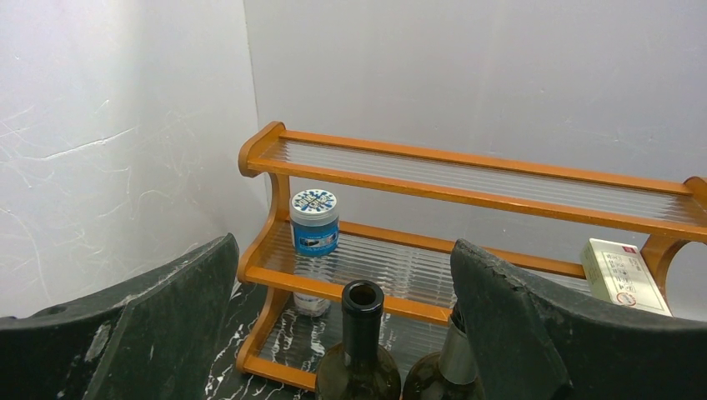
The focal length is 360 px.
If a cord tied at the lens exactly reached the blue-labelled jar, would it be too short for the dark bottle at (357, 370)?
no
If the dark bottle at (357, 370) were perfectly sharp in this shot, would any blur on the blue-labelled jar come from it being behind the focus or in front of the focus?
behind the focus
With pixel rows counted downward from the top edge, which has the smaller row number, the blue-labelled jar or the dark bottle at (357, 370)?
the blue-labelled jar
